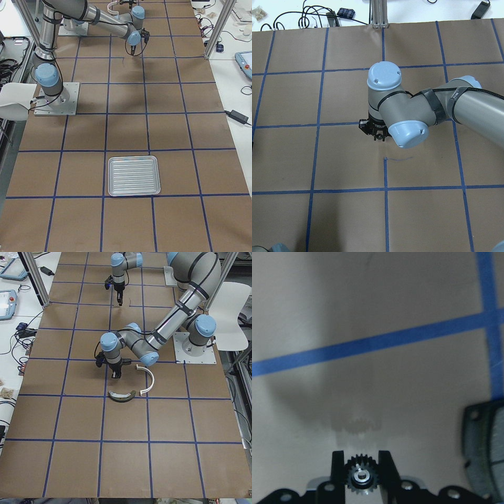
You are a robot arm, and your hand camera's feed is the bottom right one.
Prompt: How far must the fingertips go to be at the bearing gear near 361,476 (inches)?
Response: 0.4 in

